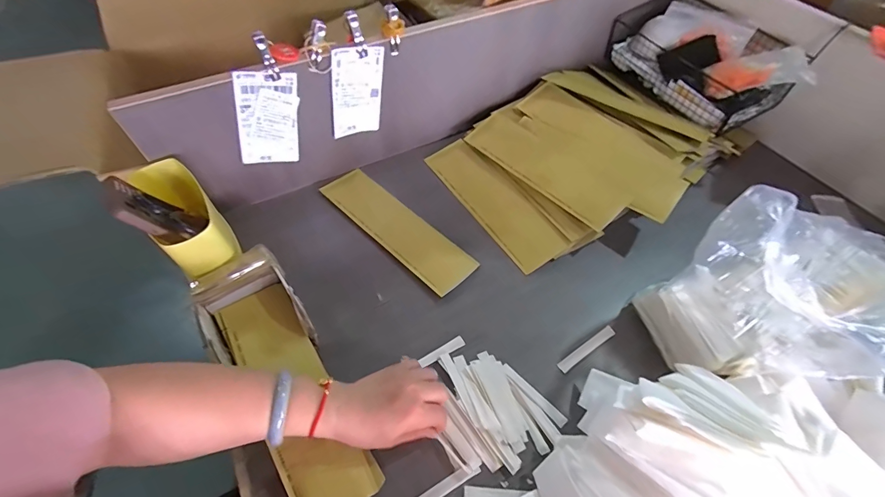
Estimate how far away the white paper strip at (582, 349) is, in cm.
49.3
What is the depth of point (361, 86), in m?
0.569
